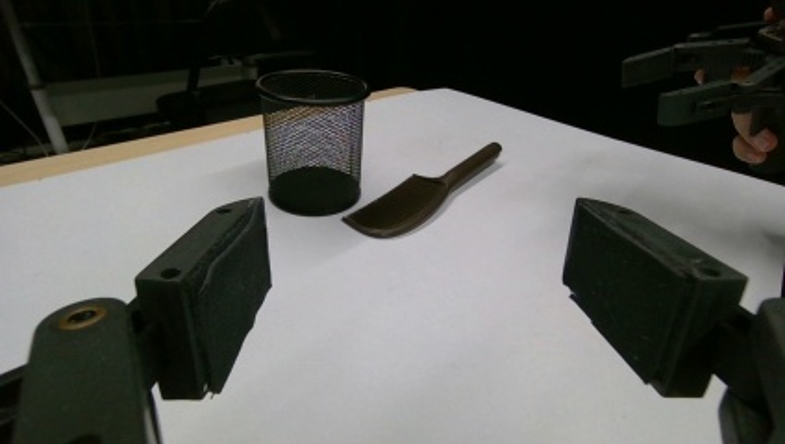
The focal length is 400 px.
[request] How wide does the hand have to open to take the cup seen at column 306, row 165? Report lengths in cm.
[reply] 7.6 centimeters.
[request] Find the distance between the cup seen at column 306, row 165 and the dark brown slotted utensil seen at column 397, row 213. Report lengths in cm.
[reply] 8.5 centimeters.
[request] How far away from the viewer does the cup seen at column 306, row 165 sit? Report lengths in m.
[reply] 0.312 meters.
